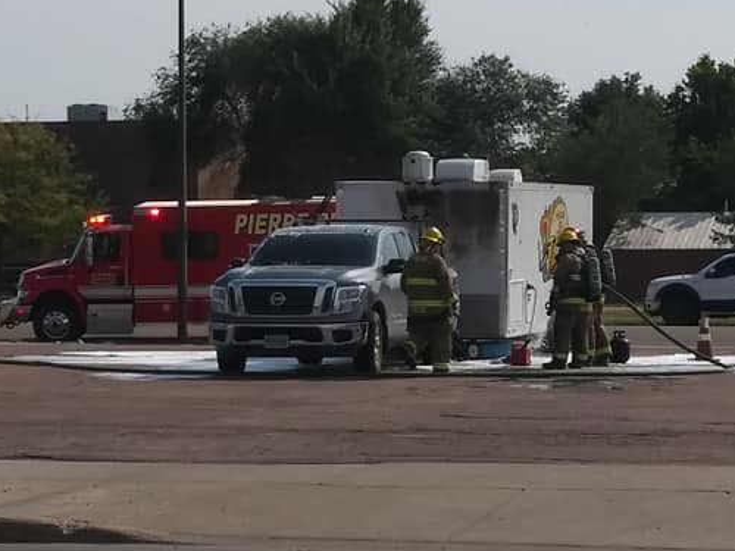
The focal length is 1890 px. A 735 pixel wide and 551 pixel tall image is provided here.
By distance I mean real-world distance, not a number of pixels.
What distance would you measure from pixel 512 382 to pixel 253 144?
5687 centimetres

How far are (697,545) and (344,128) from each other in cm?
6589

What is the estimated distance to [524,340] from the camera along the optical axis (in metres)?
26.5

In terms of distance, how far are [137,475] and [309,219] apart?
2009 cm

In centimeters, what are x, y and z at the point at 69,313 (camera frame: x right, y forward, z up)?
(-553, 3503, -71)

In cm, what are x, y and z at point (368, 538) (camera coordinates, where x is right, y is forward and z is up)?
(0, 1147, -160)

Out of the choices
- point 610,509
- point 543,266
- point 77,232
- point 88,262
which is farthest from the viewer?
point 77,232

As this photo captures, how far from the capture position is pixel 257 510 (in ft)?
40.1

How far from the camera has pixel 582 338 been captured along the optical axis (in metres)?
23.5

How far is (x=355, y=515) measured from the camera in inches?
474

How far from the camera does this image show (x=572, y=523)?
11687 millimetres

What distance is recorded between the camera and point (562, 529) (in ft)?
37.8

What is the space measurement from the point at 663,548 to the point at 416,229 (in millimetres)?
15788

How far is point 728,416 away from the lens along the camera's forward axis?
17.6 m

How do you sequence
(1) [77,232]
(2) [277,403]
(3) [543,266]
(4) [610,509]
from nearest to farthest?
1. (4) [610,509]
2. (2) [277,403]
3. (3) [543,266]
4. (1) [77,232]

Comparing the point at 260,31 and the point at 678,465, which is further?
the point at 260,31

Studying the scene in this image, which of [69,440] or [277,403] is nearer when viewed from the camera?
[69,440]

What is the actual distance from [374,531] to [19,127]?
67.3m

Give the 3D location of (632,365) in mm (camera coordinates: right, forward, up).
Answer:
(3420, 24303, -1156)

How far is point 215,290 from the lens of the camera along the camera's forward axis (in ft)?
78.5

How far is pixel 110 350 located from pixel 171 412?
1083 centimetres

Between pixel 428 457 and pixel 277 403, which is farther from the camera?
pixel 277 403

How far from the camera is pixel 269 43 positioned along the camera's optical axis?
77357mm
